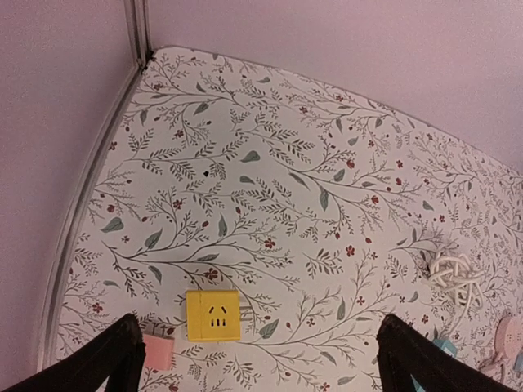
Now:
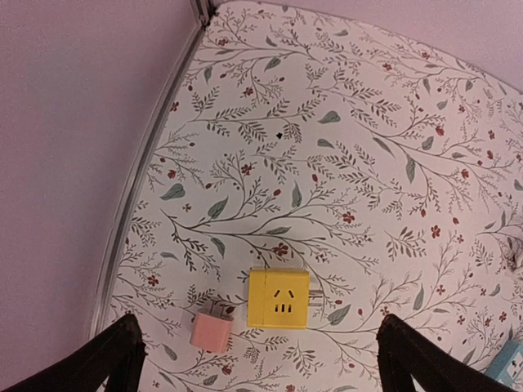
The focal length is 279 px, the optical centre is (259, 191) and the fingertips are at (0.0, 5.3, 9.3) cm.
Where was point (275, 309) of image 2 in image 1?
[211, 323]
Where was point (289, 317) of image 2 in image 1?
[224, 330]
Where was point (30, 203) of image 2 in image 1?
out of view
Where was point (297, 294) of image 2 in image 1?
[229, 309]
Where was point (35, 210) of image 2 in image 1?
out of view
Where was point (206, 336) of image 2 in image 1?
[151, 355]
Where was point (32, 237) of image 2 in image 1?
out of view
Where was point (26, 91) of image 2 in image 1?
out of view
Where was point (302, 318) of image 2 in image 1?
[236, 331]
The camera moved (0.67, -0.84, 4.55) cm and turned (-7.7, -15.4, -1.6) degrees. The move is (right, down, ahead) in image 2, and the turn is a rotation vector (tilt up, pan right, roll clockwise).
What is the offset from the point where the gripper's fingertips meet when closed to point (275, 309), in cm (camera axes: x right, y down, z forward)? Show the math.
In image 1: (211, 323)
Lens distortion: too large to triangulate
Depth ≈ 25.2 cm
Right of the camera ≈ 1.6 cm
Down from the camera ≈ 11.3 cm
Offset = (right, down, depth) - fingertips = (1.6, 11.3, 25.2) - (0.0, 5.3, 9.3) = (1.6, 6.0, 15.9) cm
Between the fingers? no
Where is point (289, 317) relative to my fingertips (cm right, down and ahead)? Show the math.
In image 1: (224, 330)
Lens distortion: too large to triangulate
Depth ≈ 24.9 cm
Right of the camera ≈ 2.9 cm
Down from the camera ≈ 12.1 cm
Offset = (right, down, depth) - fingertips = (2.9, 12.1, 24.9) - (0.0, 5.3, 9.3) = (2.9, 6.8, 15.6) cm
Between the fingers? no
